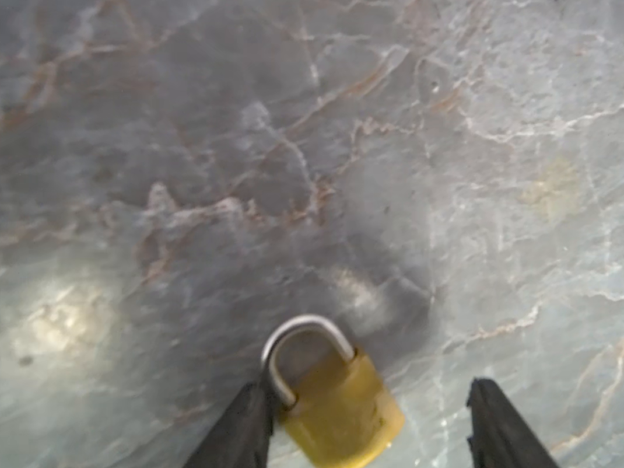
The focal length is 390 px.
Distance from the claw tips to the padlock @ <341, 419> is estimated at 0.2 inches.
